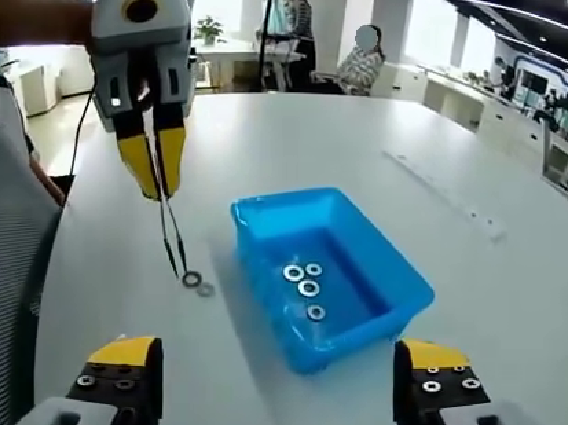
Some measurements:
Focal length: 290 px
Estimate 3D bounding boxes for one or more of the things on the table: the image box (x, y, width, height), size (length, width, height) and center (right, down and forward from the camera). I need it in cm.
blue plastic tray: [231, 188, 204, 186]; [17.3, 12.8, 5.2]; [3.4, 5.1, 25.2] cm

